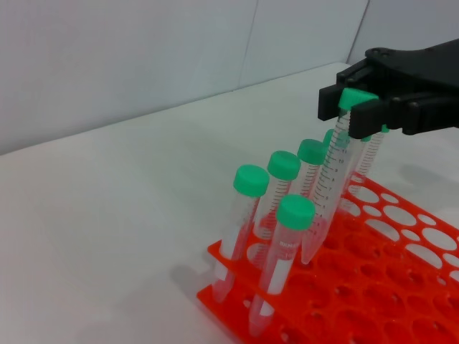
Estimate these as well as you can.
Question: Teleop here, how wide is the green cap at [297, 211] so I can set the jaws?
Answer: That'd be about 1.9cm.

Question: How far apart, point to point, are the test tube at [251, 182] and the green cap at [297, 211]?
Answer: I'd say 3.3cm.

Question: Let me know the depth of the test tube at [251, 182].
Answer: It's roughly 25.4cm from the lens.

